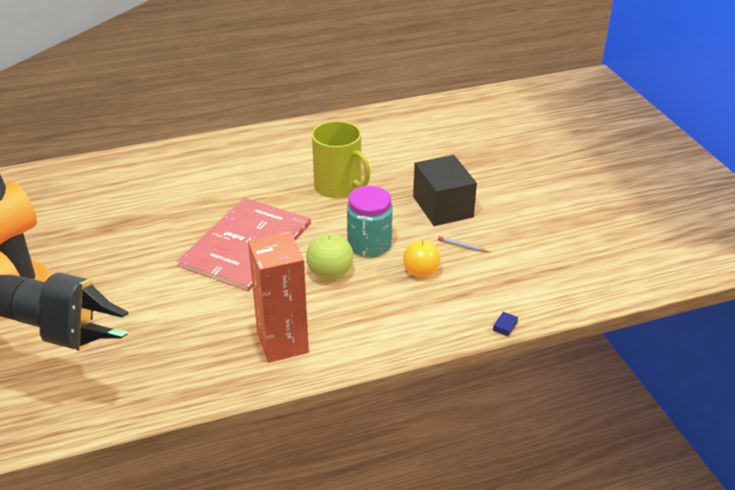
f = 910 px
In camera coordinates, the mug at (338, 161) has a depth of 1.6 m.
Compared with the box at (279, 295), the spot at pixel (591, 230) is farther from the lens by 0.3 m.
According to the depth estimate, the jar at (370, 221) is 1.5 m from the camera.
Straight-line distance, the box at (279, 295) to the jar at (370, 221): 0.3 m.
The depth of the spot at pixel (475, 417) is 2.2 m.
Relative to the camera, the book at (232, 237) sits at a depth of 1.6 m.
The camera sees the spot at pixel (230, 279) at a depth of 1.5 m.
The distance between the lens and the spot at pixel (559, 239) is 1.6 m.
